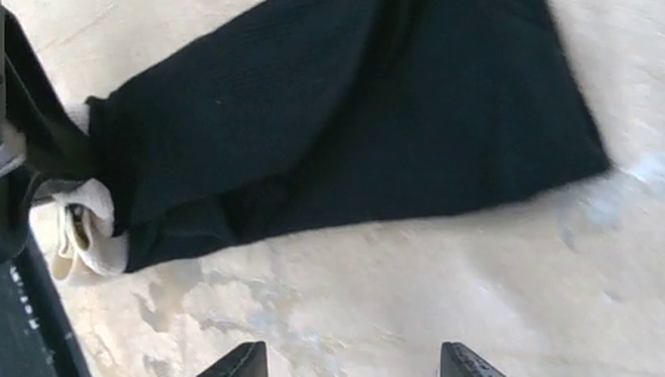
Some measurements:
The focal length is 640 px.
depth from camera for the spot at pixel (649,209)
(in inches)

7

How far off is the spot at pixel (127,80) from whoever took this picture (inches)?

10

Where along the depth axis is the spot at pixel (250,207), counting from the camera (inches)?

9

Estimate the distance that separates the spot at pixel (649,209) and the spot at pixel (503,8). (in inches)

3

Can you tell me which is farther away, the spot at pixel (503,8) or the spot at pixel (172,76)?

spot at pixel (172,76)

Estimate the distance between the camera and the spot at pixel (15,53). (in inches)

9

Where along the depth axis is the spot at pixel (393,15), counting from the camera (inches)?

8

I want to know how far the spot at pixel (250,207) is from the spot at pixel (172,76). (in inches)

2

